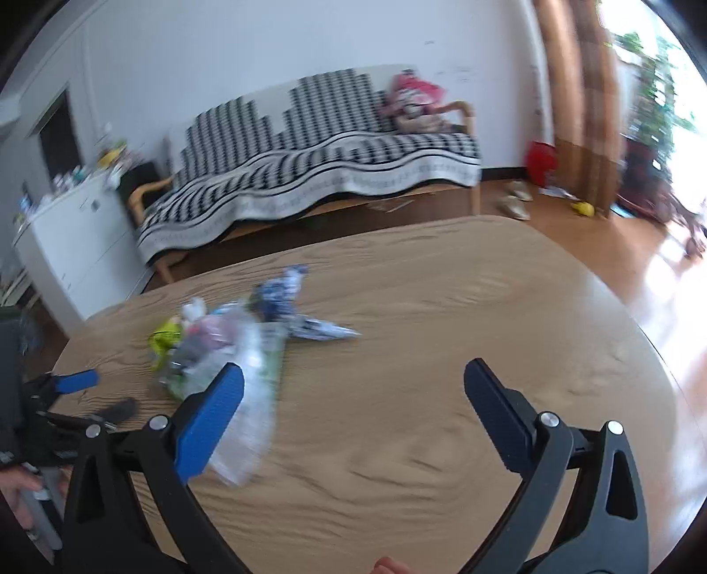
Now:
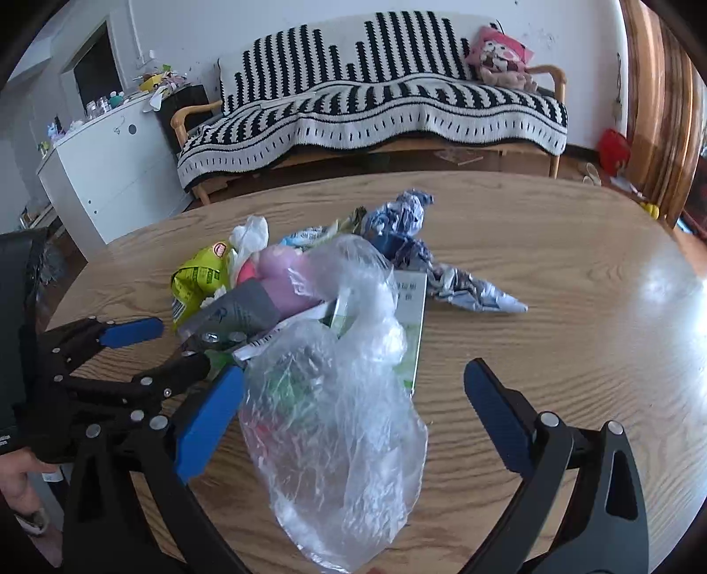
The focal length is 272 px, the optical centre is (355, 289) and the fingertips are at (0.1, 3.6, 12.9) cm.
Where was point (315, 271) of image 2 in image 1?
[228, 326]
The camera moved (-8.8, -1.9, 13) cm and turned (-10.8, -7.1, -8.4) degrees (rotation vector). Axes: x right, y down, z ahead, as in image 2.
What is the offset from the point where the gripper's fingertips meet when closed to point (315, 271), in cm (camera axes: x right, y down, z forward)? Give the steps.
In image 1: (228, 326)
Lens distortion: too large to triangulate
Estimated depth ~ 18.1 cm
Right of the camera = (x - centre x) * depth / focal length = (315 - 355) * 18.1 / 272 = -2.7 cm
Down from the camera = (y - centre y) * depth / focal length = (271 - 289) * 18.1 / 272 = -1.2 cm
From the fingertips = (right, down, depth) - fingertips = (-2.7, -1.2, 18.1) - (0.1, 3.6, 12.9) = (-2.8, -4.8, 5.2) cm
Is that point where the fingertips would close? no
